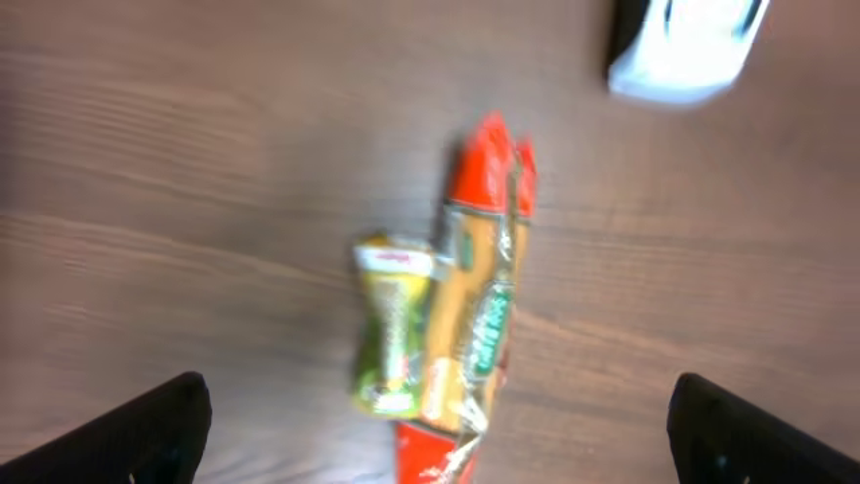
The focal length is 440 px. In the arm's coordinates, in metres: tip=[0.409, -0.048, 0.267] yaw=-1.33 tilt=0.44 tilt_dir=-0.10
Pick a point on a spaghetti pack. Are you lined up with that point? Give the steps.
Spaghetti pack: pixel (480, 291)
Where the gripper would land: (381, 274)
Gap right in the image ≈ 0.075 m
Gap up in the image ≈ -0.013 m
Image right, in the arm's axes = (cos(yaw), sin(yaw)) = (cos(-1.33), sin(-1.33)) = (0.238, -0.971)
Image up, in the arm's axes = (-sin(yaw), cos(yaw)) = (0.971, 0.238)
Move = gap right × image right + gap up × image up = 0.075 × (0.238, -0.971) + (-0.013) × (0.971, 0.238) = (0.005, -0.076) m
Target = tip + move = (0.409, -0.048) + (0.005, -0.076) = (0.414, -0.124) m
Length of the move = √(0.005² + (-0.076)²) = 0.076 m
Lined up (within 0.02 m)? 0.076 ≥ 0.02, so no
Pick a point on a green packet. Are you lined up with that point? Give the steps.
Green packet: pixel (391, 323)
Where the gripper would land: (381, 274)
Gap right in the image ≈ 0.007 m
Gap up in the image ≈ -0.035 m
Image right, in the arm's axes = (cos(yaw), sin(yaw)) = (cos(-1.33), sin(-1.33)) = (0.238, -0.971)
Image up, in the arm's axes = (-sin(yaw), cos(yaw)) = (0.971, 0.238)
Move = gap right × image right + gap up × image up = 0.007 × (0.238, -0.971) + (-0.035) × (0.971, 0.238) = (-0.032, -0.015) m
Target = tip + move = (0.409, -0.048) + (-0.032, -0.015) = (0.377, -0.063) m
Length of the move = √((-0.032)² + (-0.015)²) = 0.035 m
Lined up (within 0.02 m)? 0.035 ≥ 0.02, so no
